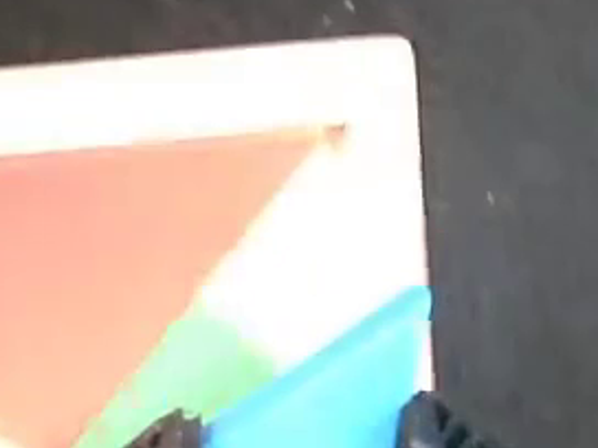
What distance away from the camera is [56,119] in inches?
5.71

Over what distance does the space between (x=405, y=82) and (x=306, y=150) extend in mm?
18

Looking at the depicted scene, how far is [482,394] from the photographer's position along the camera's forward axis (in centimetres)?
17.4

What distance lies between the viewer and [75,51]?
148 millimetres

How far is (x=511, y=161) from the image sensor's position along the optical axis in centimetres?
16.3

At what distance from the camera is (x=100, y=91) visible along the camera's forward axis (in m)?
0.14

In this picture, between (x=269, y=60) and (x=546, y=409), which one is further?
(x=546, y=409)

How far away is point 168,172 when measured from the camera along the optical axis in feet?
0.49

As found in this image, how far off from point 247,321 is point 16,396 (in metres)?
0.04

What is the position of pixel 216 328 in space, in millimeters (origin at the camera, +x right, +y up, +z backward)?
(-13, -17, -158)

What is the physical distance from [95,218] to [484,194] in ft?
0.20

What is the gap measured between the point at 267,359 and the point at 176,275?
21 millimetres

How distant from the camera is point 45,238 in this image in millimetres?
149

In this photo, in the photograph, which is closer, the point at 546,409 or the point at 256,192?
the point at 256,192

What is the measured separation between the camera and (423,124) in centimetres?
15.9

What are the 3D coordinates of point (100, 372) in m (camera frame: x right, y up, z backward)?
(-0.031, -0.023, -0.156)

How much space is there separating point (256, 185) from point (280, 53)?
0.02 m

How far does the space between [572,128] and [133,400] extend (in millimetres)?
84

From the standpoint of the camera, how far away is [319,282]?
0.520 ft

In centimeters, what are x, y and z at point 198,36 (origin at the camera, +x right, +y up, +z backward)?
(-1.4, 2.7, -15.0)
